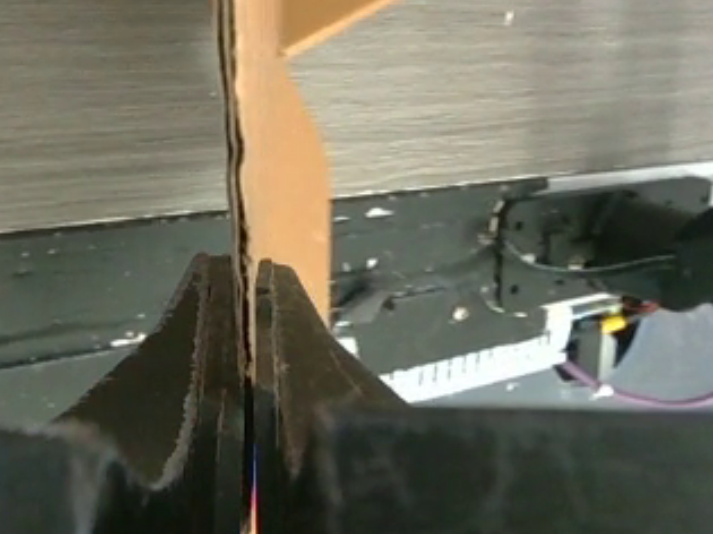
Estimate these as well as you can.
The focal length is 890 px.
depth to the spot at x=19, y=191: 37.4 cm.
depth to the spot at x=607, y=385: 64.9 cm.
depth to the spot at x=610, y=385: 65.4 cm.
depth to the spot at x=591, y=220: 58.0 cm.
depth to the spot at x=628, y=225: 56.6 cm.
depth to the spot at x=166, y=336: 10.8 cm.
